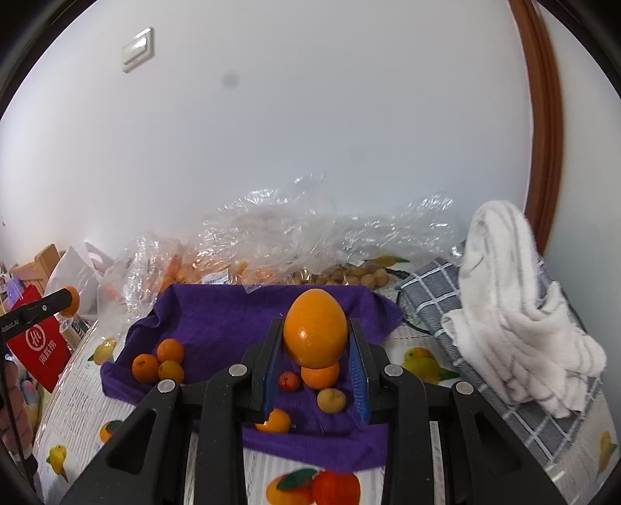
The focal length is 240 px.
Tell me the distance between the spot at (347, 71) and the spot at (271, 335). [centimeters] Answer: 38.3 cm.
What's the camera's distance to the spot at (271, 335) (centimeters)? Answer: 10.1 cm.
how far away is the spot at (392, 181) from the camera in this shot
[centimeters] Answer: 37.2 cm.
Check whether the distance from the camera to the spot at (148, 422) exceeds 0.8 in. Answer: Yes.
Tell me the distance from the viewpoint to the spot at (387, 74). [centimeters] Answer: 27.6 cm.
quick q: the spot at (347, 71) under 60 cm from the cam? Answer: Yes.
